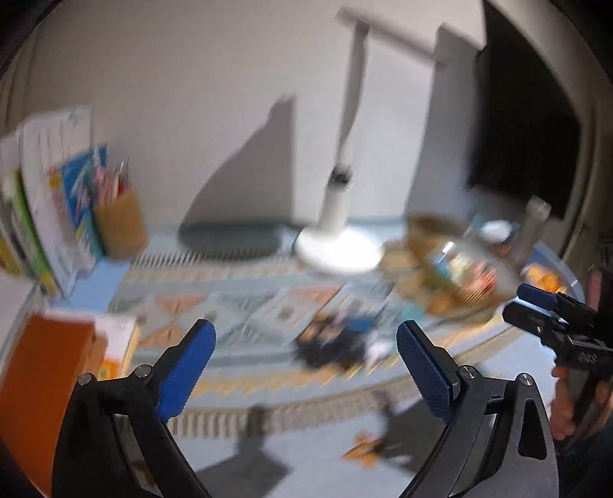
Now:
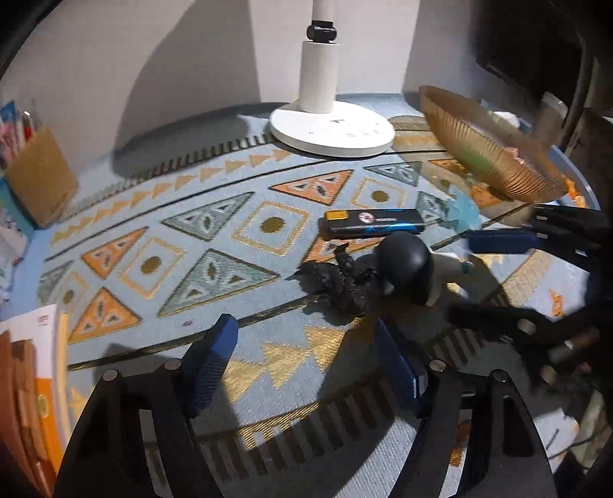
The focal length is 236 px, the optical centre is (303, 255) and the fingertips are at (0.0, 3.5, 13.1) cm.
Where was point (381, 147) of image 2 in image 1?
[367, 269]
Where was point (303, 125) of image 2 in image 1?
[318, 247]
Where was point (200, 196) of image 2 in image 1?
[244, 285]
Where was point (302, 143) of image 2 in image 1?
[314, 260]
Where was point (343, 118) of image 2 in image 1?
[347, 243]
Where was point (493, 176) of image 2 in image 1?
[452, 289]
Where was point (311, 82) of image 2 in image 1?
[328, 213]
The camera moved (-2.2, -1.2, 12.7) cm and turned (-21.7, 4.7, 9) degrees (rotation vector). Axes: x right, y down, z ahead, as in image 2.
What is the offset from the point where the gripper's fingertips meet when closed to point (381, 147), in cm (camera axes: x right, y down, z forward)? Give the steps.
Match in image 1: (367, 269)
Lens distortion: too large to triangulate
Depth by eye ~ 22.9 cm
Right of the camera ~ 8.5 cm
Down from the camera ~ -11.9 cm
Offset = (right, down, depth) - fingertips = (8.5, -11.9, 22.9) - (0.0, 3.5, 13.1) = (8.5, -15.4, 9.8) cm
Between the fingers? no
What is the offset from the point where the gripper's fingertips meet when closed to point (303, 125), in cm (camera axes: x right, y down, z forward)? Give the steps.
Match in image 1: (318, 247)
Lens distortion: too large to triangulate
Depth by eye ~ 24.1 cm
Right of the camera ~ 0.0 cm
Down from the camera ~ -15.0 cm
Offset = (right, down, depth) - fingertips = (0.0, -15.0, 24.1) - (0.0, 3.5, 13.1) = (0.0, -18.5, 11.0) cm
Between the fingers? no
